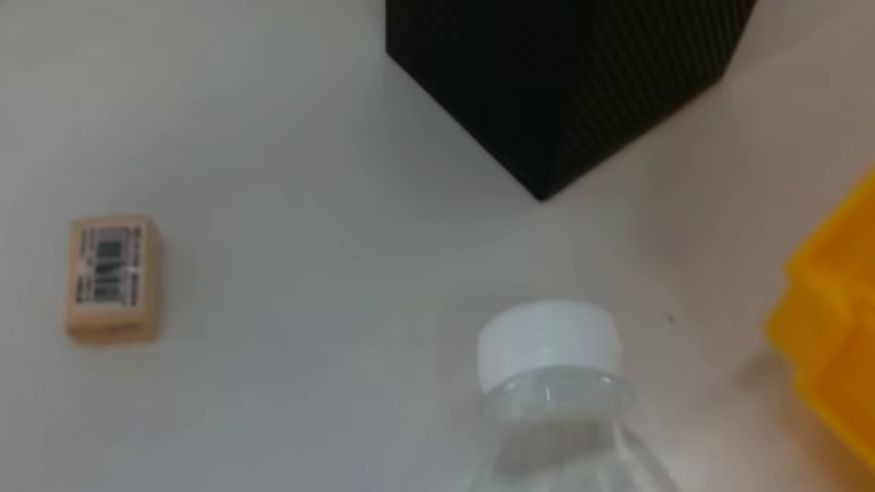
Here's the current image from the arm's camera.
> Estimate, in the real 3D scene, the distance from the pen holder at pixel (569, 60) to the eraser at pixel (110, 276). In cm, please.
12.4
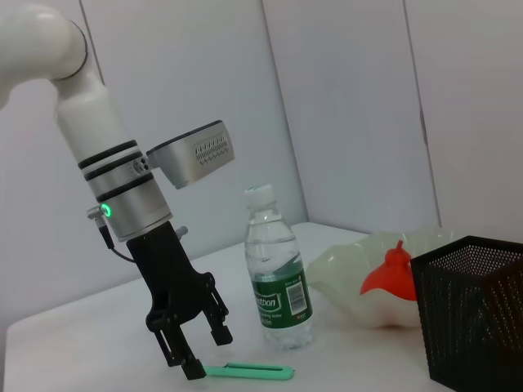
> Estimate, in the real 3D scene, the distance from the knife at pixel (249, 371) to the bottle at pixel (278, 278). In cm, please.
9.6
